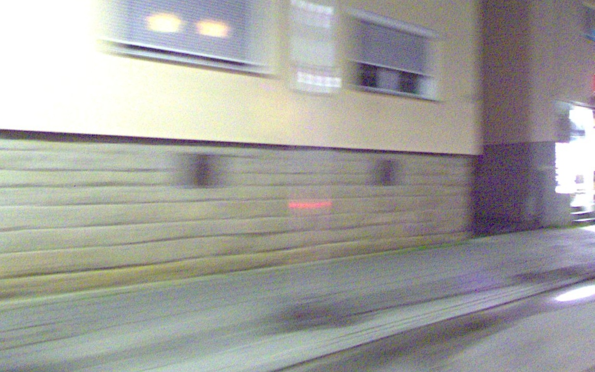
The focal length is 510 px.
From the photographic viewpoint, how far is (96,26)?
250 inches

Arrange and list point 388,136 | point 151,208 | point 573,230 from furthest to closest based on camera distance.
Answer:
point 573,230 → point 388,136 → point 151,208

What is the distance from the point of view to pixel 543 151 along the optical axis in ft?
42.6

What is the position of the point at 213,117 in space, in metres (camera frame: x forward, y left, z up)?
(7.18, 1.14, 0.91)

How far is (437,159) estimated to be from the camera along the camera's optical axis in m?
9.86

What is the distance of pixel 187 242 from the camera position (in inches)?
277

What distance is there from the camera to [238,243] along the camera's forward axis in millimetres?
7456

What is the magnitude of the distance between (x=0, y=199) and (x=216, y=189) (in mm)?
2457

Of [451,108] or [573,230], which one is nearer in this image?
[451,108]

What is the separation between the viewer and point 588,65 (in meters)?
13.4

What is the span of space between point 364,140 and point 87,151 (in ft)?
14.2

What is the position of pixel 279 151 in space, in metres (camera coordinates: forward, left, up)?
(7.84, 0.27, 0.51)

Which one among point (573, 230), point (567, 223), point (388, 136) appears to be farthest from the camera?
point (567, 223)

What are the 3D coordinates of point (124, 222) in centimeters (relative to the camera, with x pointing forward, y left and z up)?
(660, 211, -43)

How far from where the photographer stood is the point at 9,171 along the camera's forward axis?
593 cm

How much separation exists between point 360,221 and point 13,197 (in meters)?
5.02

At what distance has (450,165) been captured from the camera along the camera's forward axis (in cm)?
1014

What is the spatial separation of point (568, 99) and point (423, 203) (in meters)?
6.20

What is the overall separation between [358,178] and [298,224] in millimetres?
1410

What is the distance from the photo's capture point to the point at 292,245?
8048 millimetres

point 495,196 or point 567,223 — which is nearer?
point 567,223

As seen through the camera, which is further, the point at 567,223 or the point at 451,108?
the point at 567,223

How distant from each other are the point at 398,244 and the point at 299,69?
11.7 feet
